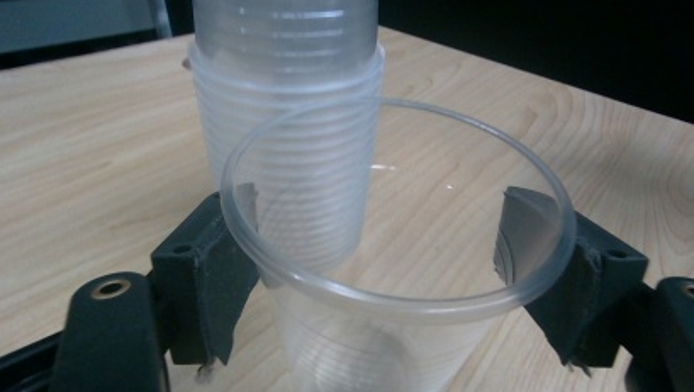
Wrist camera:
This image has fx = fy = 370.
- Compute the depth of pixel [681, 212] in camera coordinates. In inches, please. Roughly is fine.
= 9
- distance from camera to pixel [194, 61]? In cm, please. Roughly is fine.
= 12
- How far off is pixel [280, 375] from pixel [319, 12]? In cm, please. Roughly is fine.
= 12
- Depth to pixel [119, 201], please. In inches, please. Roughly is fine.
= 8
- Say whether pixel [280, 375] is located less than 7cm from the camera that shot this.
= No.
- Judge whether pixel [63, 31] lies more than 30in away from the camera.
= Yes.
